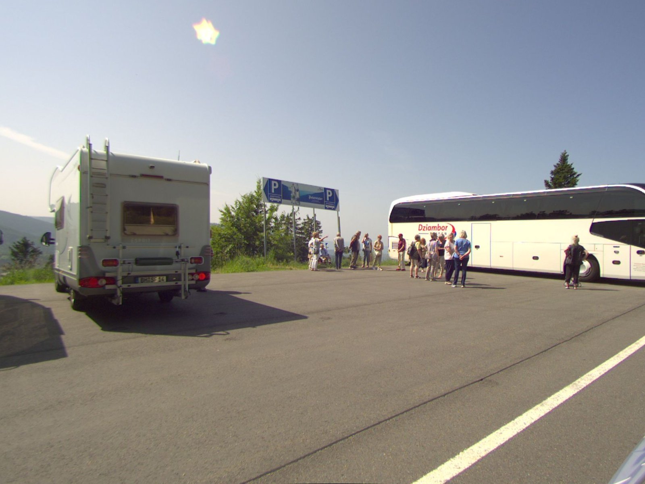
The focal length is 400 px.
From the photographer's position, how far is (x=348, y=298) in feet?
32.0

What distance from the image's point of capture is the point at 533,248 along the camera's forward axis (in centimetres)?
1555

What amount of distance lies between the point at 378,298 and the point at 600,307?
16.1 ft

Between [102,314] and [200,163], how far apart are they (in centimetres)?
331

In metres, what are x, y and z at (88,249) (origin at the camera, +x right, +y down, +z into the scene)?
(-3.81, 0.12, 6.66)

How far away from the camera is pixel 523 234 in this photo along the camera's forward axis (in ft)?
51.9

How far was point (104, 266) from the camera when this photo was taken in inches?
257

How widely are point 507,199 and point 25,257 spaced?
1813 cm

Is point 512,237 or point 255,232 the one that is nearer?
point 512,237

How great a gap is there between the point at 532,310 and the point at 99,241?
27.5 feet

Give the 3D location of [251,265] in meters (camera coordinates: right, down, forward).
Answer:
(-3.18, 1.02, 18.18)

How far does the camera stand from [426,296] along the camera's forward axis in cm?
997

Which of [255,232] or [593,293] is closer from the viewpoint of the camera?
[593,293]

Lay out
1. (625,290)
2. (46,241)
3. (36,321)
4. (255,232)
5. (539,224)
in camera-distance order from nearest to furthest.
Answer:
(36,321), (46,241), (625,290), (539,224), (255,232)

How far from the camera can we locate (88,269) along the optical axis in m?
6.68

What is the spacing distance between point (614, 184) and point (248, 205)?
54.6 feet

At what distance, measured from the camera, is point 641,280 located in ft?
46.8

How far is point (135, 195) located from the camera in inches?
283

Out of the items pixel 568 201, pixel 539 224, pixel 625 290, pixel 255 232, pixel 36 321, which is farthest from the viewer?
pixel 255 232

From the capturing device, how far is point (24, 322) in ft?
22.9

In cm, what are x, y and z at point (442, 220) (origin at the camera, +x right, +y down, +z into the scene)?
(576, -101, 1897)

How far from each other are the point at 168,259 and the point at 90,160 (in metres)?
1.98

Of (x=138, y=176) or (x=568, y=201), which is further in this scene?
(x=568, y=201)
